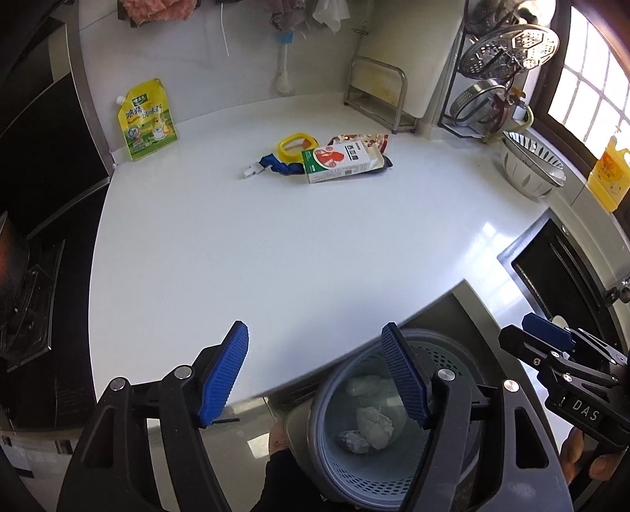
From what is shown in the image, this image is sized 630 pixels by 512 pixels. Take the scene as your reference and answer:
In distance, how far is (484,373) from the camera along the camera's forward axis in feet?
0.873

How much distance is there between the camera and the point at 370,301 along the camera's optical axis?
0.254 meters

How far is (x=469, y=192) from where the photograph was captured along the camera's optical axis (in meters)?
0.393

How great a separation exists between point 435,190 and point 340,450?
0.532m

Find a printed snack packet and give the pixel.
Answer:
(367, 140)

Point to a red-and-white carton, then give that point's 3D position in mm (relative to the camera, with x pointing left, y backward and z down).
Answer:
[340,162], at (-38, -339, -151)

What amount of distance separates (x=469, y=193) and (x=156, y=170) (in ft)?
2.066

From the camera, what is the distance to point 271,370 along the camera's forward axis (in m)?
0.208

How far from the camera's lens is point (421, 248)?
301 mm

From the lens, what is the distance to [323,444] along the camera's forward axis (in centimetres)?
22.8

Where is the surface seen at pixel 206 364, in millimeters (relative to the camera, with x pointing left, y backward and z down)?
(42, -80, 39)

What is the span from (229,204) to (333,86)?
51.2 centimetres

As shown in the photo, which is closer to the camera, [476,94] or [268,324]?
[268,324]

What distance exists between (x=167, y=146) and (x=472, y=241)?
659 mm

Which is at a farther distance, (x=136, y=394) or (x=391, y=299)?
(x=391, y=299)

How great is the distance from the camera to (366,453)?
1.266ft

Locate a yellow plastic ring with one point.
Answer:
(295, 143)

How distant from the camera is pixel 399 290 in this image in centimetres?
26.3

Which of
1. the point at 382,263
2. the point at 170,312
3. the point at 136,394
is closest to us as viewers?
the point at 136,394

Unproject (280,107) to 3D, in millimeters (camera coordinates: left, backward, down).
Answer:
(93, -539, -413)

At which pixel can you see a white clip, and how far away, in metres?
(253, 170), 0.368 metres
